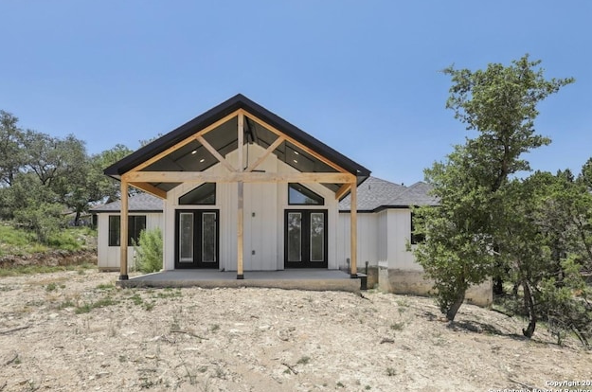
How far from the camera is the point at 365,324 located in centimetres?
713

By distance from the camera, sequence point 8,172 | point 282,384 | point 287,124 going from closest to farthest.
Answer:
point 282,384 → point 287,124 → point 8,172

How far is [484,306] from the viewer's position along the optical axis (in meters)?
12.9

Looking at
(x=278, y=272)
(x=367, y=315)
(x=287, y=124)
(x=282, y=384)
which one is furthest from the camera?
(x=278, y=272)

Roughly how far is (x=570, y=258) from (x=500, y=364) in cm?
354

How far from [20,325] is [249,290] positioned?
4.35 meters

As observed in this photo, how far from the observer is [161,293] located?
8.82m

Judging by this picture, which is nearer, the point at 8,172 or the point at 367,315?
the point at 367,315

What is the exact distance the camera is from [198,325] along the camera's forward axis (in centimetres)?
633

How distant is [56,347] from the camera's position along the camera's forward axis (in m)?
5.17

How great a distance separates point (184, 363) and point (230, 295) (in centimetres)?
379

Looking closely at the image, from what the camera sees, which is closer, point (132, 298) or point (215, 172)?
point (132, 298)

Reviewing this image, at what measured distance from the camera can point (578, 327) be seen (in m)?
8.35

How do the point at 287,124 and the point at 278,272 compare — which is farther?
the point at 278,272

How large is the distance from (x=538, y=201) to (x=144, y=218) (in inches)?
573

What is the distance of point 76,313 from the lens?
6912 millimetres

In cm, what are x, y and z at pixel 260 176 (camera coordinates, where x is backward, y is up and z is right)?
(-999, 48, -89)

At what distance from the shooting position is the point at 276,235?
40.6 ft

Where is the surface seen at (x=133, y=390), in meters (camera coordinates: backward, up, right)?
(-4.06, -1.95, -1.63)

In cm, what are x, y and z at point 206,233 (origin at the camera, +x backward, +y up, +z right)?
(-1251, -115, -275)

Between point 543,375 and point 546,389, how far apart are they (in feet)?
2.03

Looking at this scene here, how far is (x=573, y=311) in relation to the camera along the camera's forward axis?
330 inches

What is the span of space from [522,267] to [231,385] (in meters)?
6.54
